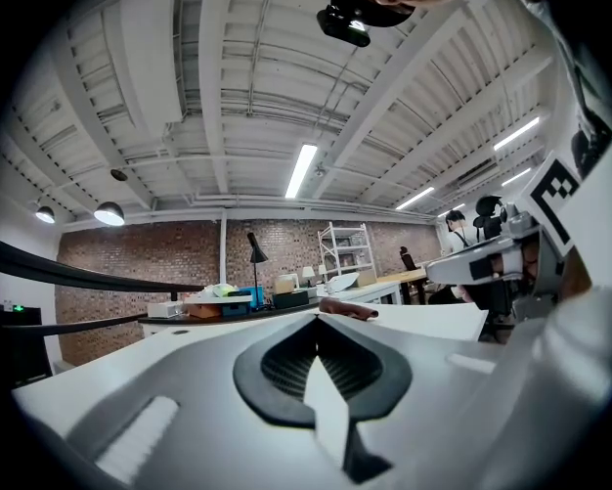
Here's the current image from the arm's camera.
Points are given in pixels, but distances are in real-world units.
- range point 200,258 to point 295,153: 271 cm
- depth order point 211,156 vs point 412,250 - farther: point 412,250
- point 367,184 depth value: 327 cm
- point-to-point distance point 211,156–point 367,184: 323 cm
